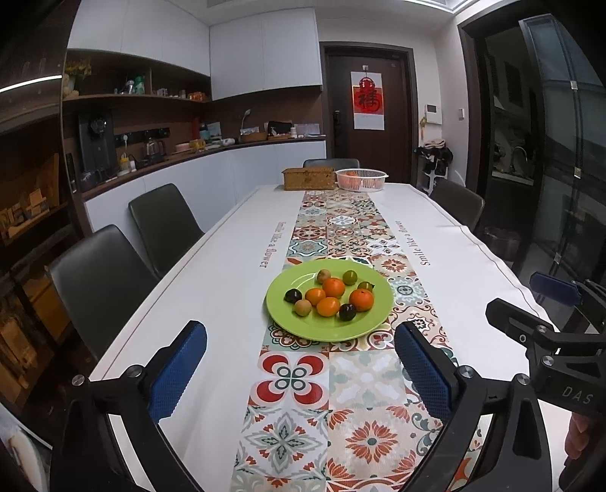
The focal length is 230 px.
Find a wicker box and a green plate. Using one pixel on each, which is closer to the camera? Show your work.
Wicker box: pixel (297, 178), depth ≈ 109.5 cm
Green plate: pixel (314, 327), depth ≈ 34.1 cm
Compare the depths: 34.1 < 109.5
Closer: green plate
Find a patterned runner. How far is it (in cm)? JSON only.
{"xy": [337, 417], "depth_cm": 22.1}
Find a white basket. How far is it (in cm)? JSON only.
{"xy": [352, 180], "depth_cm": 101.5}
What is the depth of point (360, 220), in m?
0.73
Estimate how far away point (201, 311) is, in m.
0.40
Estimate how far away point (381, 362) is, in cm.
28.2
